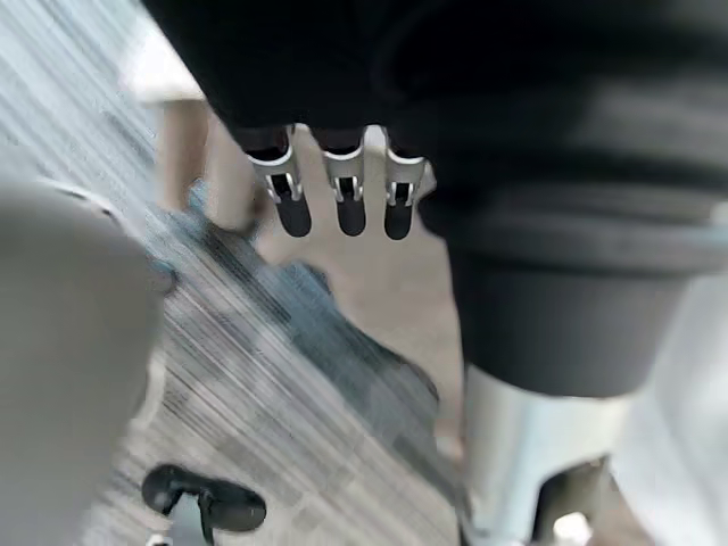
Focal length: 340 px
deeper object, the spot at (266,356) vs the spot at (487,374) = spot at (266,356)
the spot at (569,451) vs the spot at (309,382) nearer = spot at (569,451)
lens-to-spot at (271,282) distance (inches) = 21.1
